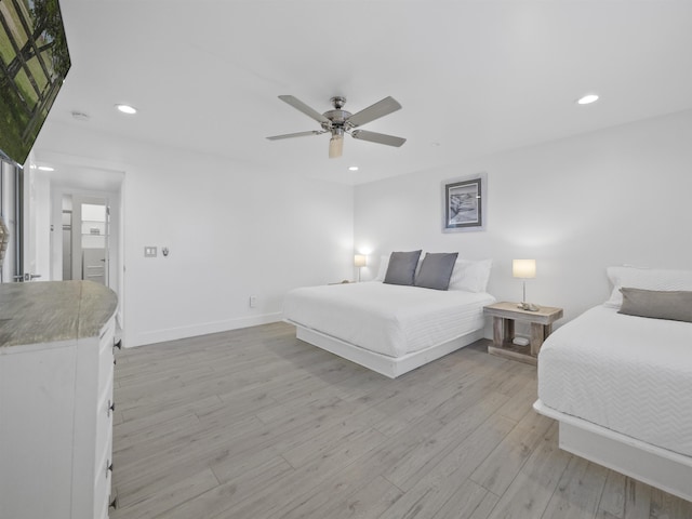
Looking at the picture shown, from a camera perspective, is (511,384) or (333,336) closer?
(511,384)

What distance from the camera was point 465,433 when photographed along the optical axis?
1895 mm

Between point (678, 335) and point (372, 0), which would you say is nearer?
point (372, 0)

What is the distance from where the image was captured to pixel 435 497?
1406 mm

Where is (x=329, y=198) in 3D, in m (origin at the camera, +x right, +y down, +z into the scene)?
(-0.31, -1.11, 5.47)

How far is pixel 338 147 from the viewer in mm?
2557

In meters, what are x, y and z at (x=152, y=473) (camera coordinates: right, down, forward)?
(-1.00, 1.11, 1.56)

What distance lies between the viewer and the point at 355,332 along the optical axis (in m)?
2.83

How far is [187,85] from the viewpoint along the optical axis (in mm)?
2303

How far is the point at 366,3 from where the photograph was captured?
1.53 m

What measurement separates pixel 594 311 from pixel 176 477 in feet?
10.5

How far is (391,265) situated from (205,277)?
102 inches

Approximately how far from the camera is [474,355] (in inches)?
129

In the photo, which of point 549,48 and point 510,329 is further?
point 510,329

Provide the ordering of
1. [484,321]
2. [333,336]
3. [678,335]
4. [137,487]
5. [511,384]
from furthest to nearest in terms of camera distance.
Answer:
1. [484,321]
2. [333,336]
3. [511,384]
4. [678,335]
5. [137,487]

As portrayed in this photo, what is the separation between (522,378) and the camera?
2.67 meters

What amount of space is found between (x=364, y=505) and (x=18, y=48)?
90.5 inches

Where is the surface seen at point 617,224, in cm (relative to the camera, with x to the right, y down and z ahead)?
(273, -35, 302)

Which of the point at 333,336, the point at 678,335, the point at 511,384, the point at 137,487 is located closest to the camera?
the point at 137,487

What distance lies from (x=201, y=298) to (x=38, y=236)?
2.06 m

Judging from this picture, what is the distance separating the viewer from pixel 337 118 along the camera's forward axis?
2.48 m

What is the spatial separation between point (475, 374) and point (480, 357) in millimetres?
515

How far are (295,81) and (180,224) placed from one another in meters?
2.50
